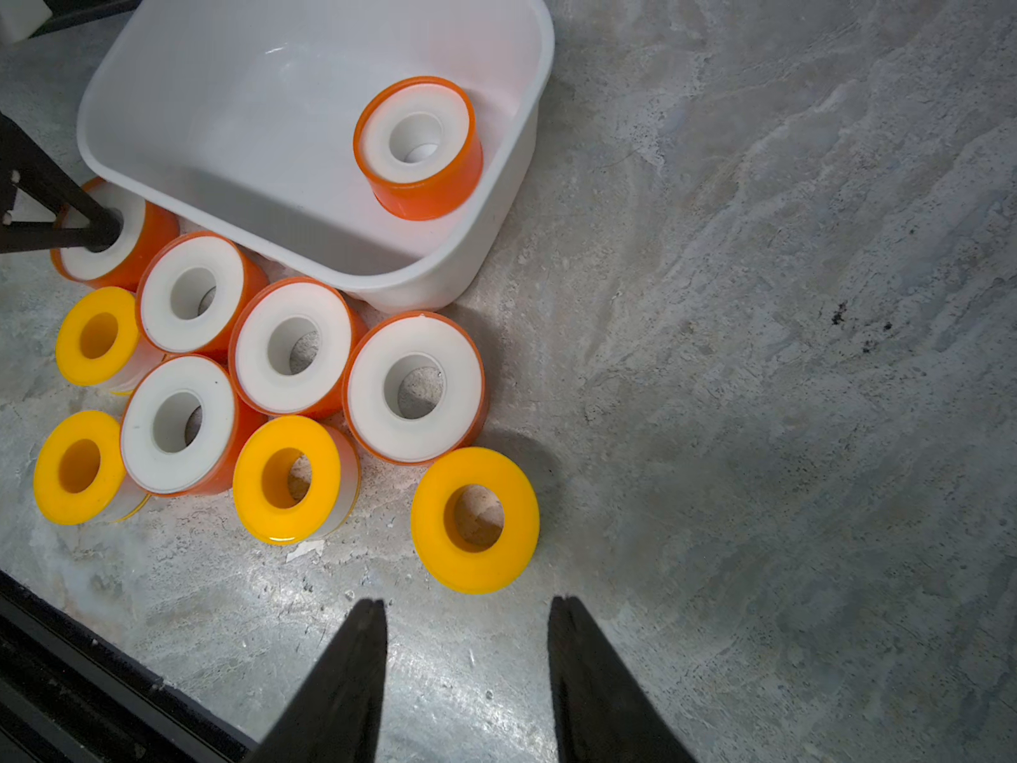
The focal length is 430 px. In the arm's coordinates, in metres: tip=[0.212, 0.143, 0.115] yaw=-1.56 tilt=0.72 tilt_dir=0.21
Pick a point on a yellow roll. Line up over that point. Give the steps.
Yellow roll: pixel (475, 519)
Spot straight below the gripper: (495, 560)
Offset right in the picture ≈ -0.012 m
Offset up in the picture ≈ 0.013 m
Picture right, in the arm's axes = (cos(yaw), sin(yaw)) = (cos(-1.56), sin(-1.56)) = (0.011, -1.000)
Picture up, in the arm's axes = (-sin(yaw), cos(yaw)) = (1.000, 0.011)
Move = offset right * picture right + offset up * picture up = -0.012 * (0.011, -1.000) + 0.013 * (1.000, 0.011) = (0.013, 0.012) m
New position = tip + move = (0.212, 0.143) + (0.013, 0.012) = (0.225, 0.155) m
Length of the move = sqrt(0.013^2 + 0.012^2) = 0.018 m
Already lined up (within 0.02 m)? 0.018 < 0.02, so yes
